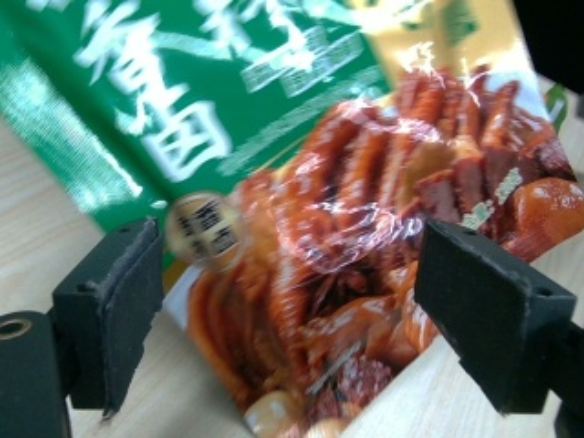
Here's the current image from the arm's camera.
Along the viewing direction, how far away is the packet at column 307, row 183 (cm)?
It's roughly 13.5 cm from the lens.
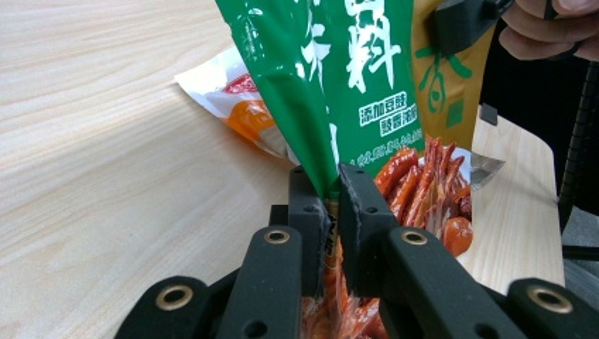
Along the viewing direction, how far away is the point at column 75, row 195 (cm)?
It's roughly 16.6 cm from the lens.
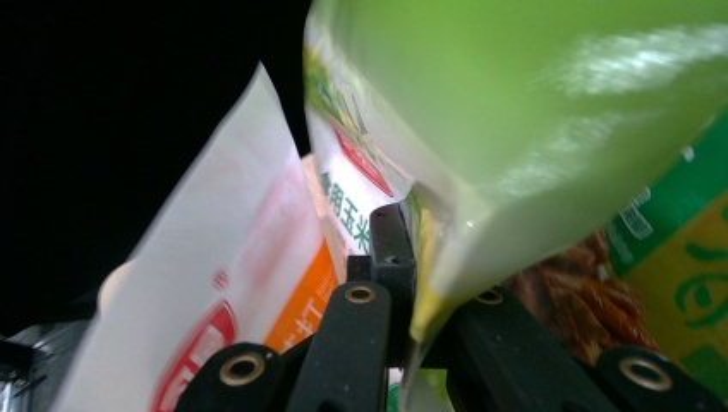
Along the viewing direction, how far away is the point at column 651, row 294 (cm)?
It's roughly 12.6 cm from the lens.
